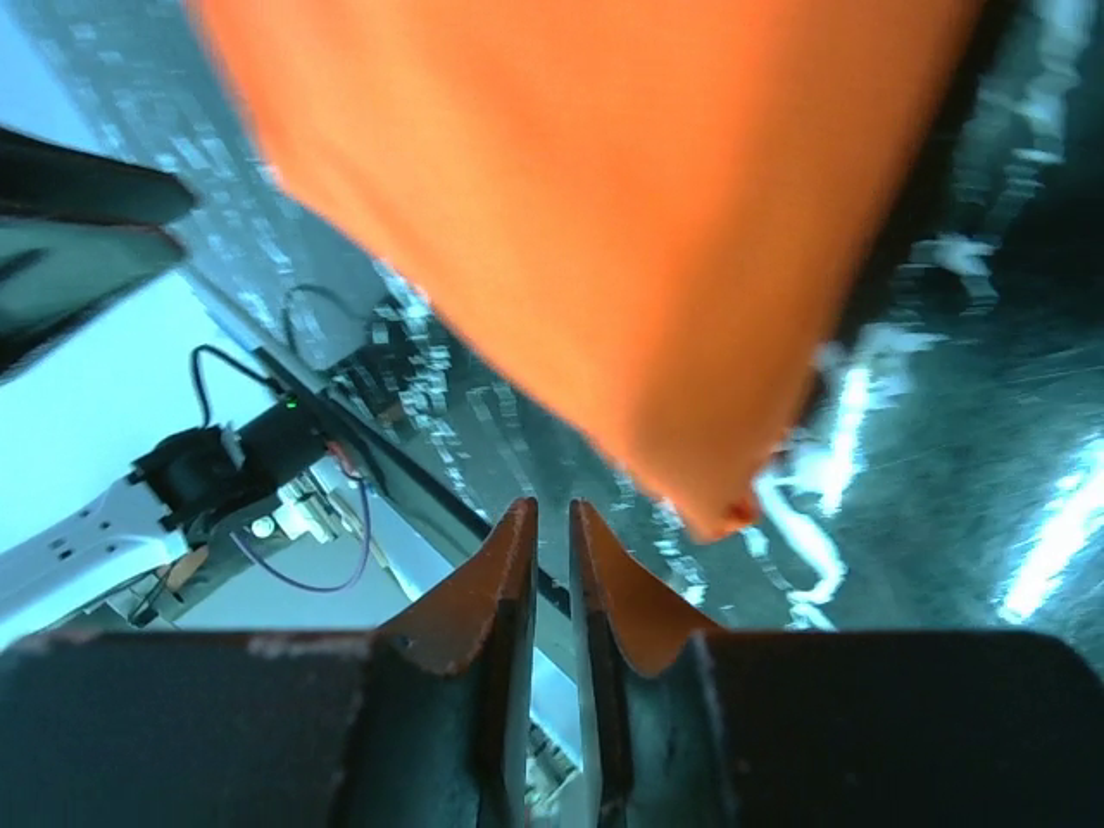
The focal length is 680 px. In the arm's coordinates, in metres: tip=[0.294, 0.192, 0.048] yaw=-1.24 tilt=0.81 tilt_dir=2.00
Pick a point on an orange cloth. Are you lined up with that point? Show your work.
Orange cloth: at (633, 194)
Spot straight below the gripper: (677, 400)
Error right in the picture ≈ -0.003 m
Error up in the picture ≈ 0.068 m
Picture right, in the arm's axes = (cos(yaw), sin(yaw)) = (cos(-1.24), sin(-1.24)) = (0.325, -0.946)
Picture up, in the arm's axes = (-sin(yaw), cos(yaw)) = (0.946, 0.325)
Move = error right × picture right + error up × picture up = -0.003 × (0.325, -0.946) + 0.068 × (0.946, 0.325) = (0.063, 0.025) m
Target = tip + move = (0.294, 0.192) + (0.063, 0.025) = (0.357, 0.217) m
Distance to move = √(0.063² + 0.025²) = 0.068 m
Lined up (within 0.02 m)? 0.068 ≥ 0.02, so no
